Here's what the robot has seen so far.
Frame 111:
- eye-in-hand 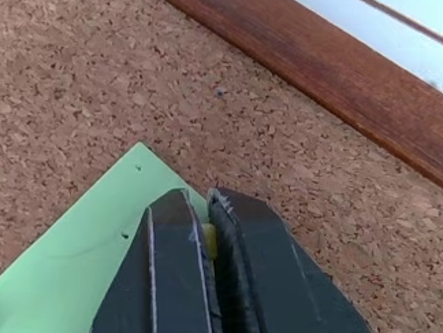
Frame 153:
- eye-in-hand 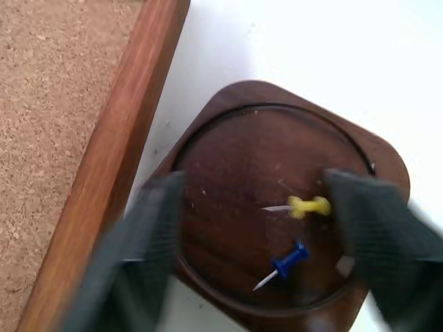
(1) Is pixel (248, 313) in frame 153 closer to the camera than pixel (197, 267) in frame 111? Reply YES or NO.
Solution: NO.
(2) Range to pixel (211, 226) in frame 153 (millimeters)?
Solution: ~102 millimetres.
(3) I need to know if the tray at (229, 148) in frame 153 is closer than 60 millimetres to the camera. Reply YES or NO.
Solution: NO.
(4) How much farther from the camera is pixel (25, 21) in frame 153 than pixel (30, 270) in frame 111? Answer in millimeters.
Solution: 55 millimetres.
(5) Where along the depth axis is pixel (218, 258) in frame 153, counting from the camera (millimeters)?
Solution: ~99 millimetres.
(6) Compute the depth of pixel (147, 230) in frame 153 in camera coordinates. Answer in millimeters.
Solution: ~67 millimetres.
